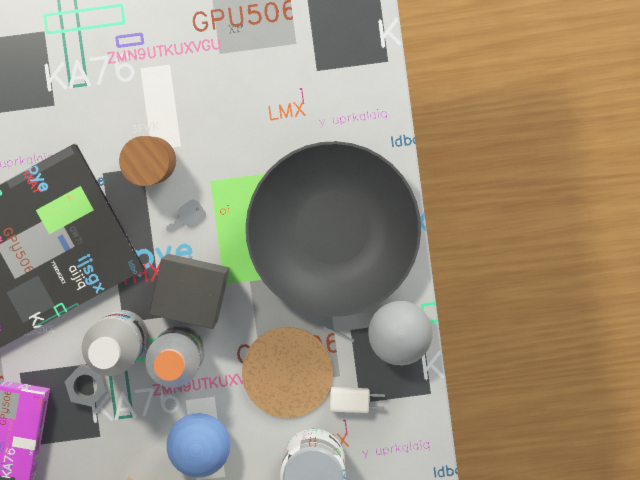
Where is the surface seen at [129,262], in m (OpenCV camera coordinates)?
(-0.199, 0.024, 1.871)

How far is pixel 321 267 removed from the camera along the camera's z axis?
1.88 m

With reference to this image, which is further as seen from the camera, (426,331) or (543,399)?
(543,399)

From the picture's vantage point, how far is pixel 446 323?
8.342 ft

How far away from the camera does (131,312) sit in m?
1.89

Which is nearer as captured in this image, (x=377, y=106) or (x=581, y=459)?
(x=377, y=106)

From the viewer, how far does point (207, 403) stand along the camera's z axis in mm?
1896

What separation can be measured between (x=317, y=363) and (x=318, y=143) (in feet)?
0.77

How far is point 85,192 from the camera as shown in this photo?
1.87m

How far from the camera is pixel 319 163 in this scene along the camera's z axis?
1866mm

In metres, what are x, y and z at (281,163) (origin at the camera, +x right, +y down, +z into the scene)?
(-0.040, -0.079, 1.844)

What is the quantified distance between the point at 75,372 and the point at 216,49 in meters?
0.37

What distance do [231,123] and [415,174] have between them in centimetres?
20.1

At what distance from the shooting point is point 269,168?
188.3cm

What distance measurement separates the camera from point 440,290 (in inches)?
100.01

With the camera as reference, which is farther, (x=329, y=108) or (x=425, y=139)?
(x=425, y=139)

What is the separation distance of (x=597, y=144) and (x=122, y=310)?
2.961ft

